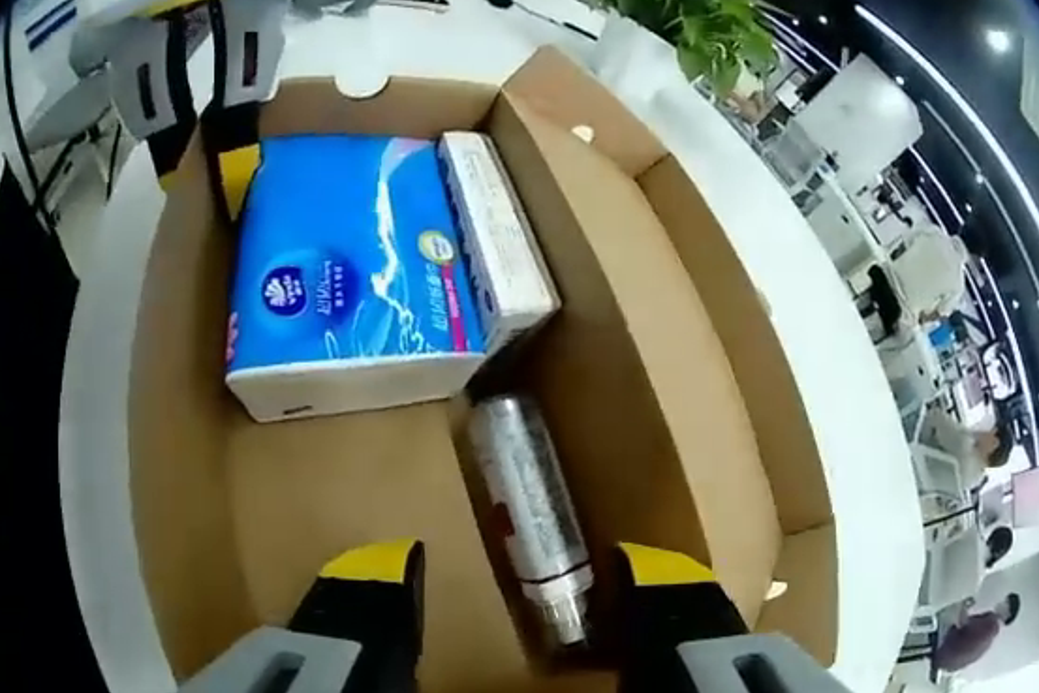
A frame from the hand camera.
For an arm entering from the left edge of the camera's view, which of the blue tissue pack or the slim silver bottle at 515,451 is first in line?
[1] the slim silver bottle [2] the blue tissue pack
[2]
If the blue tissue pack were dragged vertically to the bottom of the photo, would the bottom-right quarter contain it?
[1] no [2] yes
[1]
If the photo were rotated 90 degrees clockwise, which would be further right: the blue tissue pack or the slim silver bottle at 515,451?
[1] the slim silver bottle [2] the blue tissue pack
[2]
